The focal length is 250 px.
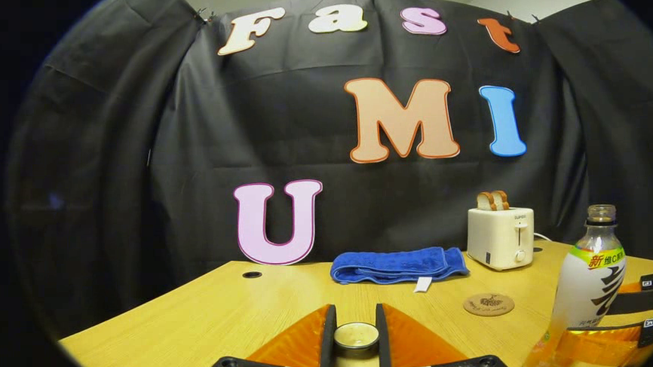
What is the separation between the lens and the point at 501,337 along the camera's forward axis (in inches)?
7.11

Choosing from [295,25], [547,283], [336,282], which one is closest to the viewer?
[547,283]

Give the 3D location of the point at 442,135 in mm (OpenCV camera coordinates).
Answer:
(360, -179, 686)

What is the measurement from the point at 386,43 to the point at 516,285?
95.7cm

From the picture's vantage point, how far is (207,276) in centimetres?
53.6

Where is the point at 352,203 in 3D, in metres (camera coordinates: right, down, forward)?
(0.076, 0.068, 0.707)

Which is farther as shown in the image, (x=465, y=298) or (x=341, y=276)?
(x=341, y=276)

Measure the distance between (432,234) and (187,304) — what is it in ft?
2.23

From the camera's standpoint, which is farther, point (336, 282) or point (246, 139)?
point (246, 139)

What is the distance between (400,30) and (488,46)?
384 millimetres

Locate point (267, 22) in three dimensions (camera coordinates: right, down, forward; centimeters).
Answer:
(-30.7, -85.8, 86.7)

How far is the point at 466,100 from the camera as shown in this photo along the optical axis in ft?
2.26

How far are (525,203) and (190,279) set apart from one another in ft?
3.76

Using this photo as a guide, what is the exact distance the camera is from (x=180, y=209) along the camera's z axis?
65.4 cm

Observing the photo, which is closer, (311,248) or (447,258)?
(447,258)

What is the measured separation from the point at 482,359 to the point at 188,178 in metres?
0.84

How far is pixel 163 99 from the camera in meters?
0.66

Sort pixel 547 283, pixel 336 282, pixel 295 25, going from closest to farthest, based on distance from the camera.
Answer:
1. pixel 547 283
2. pixel 336 282
3. pixel 295 25

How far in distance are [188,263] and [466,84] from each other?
45.75 inches

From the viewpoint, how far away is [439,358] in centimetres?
7.3

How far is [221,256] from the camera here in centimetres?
70.4

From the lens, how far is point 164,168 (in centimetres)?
64.0

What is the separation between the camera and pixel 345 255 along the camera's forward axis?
606 mm
